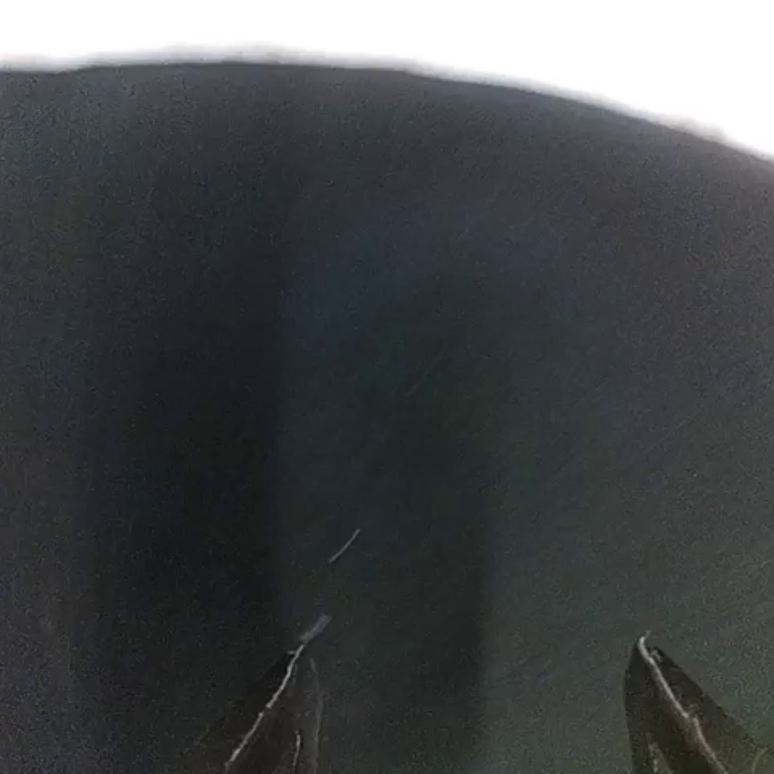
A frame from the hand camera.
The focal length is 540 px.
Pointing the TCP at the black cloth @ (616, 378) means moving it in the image up.
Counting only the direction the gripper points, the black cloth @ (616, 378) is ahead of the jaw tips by 8.8 cm.
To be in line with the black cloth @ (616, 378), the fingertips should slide 4.4 cm to the right.
